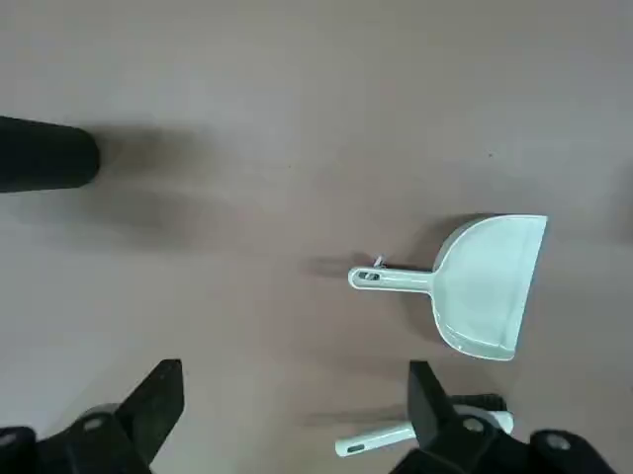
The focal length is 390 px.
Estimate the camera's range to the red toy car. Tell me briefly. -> This photo doesn't show any red toy car.
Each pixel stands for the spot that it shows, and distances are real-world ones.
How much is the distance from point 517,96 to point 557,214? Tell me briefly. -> They're about 18.9 cm apart.
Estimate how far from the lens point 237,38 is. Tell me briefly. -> 56.1 cm.
